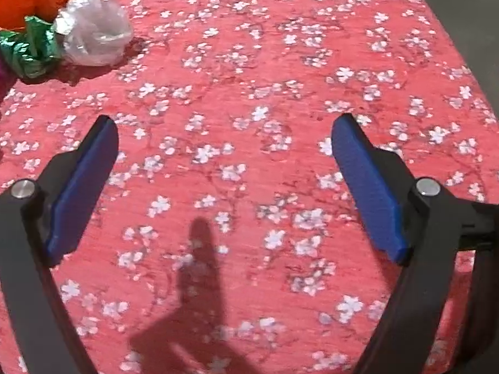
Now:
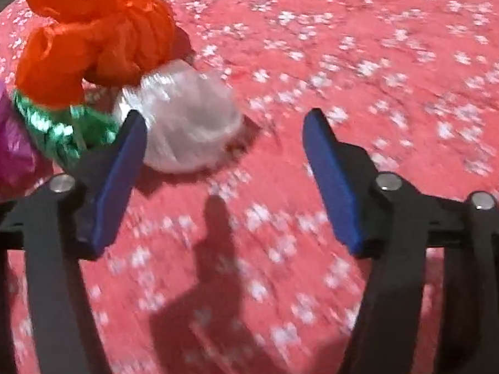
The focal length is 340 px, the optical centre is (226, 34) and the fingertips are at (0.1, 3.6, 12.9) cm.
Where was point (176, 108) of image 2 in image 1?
[89, 17]
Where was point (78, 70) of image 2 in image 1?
[28, 7]
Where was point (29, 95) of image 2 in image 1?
out of view
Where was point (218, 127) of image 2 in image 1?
[116, 34]
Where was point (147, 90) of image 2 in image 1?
[70, 4]
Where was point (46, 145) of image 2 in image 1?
[12, 57]
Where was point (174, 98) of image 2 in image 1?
[88, 10]
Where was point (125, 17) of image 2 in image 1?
out of view
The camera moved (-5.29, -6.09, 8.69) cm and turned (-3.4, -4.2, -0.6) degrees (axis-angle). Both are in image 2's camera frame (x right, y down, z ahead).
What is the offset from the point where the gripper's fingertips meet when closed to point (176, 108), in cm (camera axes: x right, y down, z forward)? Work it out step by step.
Same point in image 1: (89, 17)
Lens distortion: small
Without the rotation = (89, 17) rotated by (3.4, 4.2, 0.6) degrees = (117, -4)
Shift in y = -4 − 108 = -112 px
Pixels from centre = -4 − 34 = -38 px
Depth = (focal length × move down − pixels from centre × move ahead) ÷ shift = (340 × (-6.09) − (-38) × 8.69) ÷ (-112) = (-2070.6 − (-330.22)) ÷ (-112) = -1740.38 ÷ (-112) = 15.5 cm
Right of the camera = (x − centre x) × depth ÷ focal length = (176 − 226) × 15.5 ÷ 340 = -2.3 cm
Down from the camera = (y − centre y) × depth ÷ focal length = (108 − 34) × 15.5 ÷ 340 = 3.4 cm
Offset = (right, down, depth) − fingertips = (-2.3, 3.4, 15.5) − (0.1, 3.6, 12.9) = (-2.4, -0.2, 2.6) cm
Between the fingers? no
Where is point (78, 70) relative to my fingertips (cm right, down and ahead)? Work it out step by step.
Same point in image 1: (28, 7)
Lens distortion: too large to triangulate
Depth ≈ 15.8 cm
Right of the camera ≈ -7.4 cm
Down from the camera ≈ 1.8 cm
Offset = (right, down, depth) − fingertips = (-7.4, 1.8, 15.8) − (0.1, 3.6, 12.9) = (-7.5, -1.8, 2.9) cm
Between the fingers? no
